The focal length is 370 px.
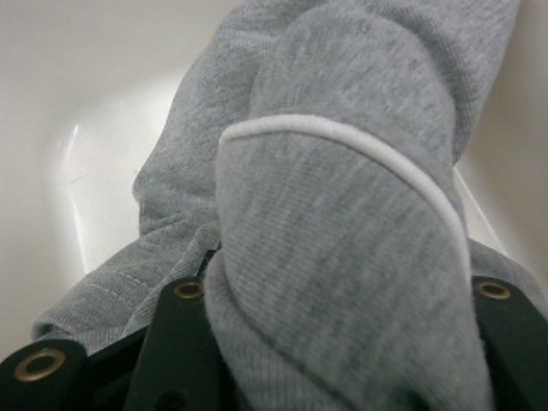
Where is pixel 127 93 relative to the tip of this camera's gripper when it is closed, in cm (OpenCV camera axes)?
(-8.5, -6.4, 7.4)

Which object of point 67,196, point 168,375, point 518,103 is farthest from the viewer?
point 67,196

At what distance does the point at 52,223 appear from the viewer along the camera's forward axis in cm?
17.4

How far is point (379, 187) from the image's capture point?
2.61 inches

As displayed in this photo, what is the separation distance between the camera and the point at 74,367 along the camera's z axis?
6.4 centimetres

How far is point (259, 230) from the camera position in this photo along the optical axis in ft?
0.24

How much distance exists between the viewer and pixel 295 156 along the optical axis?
0.07 meters

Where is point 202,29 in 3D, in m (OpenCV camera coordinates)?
(-0.032, -0.080, 0.171)

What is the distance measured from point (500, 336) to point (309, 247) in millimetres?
38

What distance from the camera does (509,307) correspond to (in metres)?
0.07

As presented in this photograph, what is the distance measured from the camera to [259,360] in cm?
6.3

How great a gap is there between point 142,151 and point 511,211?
6.73 inches

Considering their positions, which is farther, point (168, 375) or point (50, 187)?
point (50, 187)

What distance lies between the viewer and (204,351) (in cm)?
6.5

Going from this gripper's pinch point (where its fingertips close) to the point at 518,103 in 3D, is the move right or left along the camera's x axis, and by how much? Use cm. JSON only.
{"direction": "right", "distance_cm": 9.4}

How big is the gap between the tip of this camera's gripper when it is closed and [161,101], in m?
0.12

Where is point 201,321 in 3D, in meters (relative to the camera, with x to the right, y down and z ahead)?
(-0.014, 0.023, 0.073)

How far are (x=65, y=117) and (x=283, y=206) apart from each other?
15.4 cm

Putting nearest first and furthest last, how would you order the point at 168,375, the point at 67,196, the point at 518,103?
the point at 168,375 < the point at 518,103 < the point at 67,196

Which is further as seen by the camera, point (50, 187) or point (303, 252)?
point (50, 187)

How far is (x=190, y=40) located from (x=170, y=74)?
2.1 cm

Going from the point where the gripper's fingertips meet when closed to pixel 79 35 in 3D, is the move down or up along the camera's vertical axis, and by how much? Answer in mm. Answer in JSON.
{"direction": "up", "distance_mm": 77}

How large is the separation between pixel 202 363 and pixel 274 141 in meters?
0.04

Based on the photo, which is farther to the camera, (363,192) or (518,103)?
(518,103)

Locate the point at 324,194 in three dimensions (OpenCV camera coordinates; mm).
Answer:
(9, -2, 68)

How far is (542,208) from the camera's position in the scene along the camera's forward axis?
15.6cm

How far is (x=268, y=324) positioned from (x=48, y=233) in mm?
145
